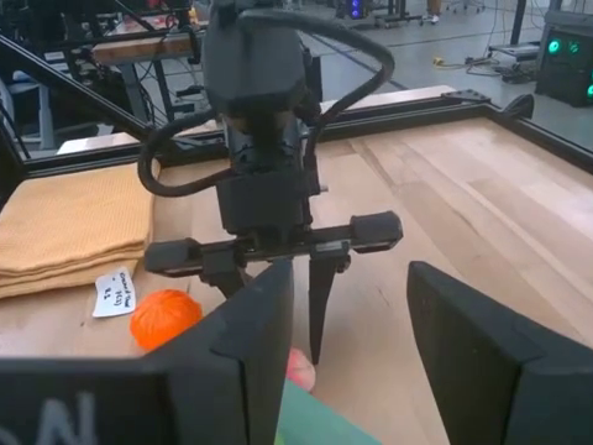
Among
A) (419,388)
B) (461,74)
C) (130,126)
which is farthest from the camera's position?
(461,74)

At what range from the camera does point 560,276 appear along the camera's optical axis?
33.7cm

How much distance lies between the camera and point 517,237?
38.4 cm

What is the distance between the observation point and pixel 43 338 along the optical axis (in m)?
0.330

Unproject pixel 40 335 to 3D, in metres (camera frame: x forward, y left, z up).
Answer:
(0.333, 0.210, -0.093)

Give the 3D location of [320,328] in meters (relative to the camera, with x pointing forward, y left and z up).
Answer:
(0.284, -0.018, -0.075)

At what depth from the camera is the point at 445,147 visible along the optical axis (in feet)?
1.859

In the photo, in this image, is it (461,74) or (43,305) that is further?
(461,74)

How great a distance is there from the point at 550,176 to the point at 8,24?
1868mm

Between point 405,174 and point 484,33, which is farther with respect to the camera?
point 484,33

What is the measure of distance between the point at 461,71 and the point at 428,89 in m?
3.417

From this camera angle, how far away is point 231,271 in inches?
11.06

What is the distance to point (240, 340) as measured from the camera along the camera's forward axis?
2.58 inches

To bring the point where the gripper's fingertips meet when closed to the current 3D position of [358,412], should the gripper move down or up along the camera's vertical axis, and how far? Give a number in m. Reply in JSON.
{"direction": "down", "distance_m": 0.107}

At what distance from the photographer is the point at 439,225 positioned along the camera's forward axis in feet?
1.354

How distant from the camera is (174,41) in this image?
61.64 inches

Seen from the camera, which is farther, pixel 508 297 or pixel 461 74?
pixel 461 74

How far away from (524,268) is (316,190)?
22.2 cm

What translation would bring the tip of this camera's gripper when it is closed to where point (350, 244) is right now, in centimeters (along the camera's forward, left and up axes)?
(17.7, -2.4, 0.2)

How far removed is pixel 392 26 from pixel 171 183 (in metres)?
5.524

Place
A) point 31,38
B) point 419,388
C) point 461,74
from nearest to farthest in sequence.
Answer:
point 419,388 → point 31,38 → point 461,74

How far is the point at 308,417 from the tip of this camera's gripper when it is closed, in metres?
0.128

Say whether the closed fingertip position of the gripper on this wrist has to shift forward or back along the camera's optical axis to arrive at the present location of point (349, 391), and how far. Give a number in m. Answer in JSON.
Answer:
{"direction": "forward", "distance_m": 0.163}

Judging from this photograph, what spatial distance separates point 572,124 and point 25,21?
10.415 ft

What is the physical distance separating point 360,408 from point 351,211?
23.0 centimetres

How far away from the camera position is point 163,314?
0.975 feet

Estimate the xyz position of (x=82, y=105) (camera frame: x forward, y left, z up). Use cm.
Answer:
(52.4, 27.8, 15.2)
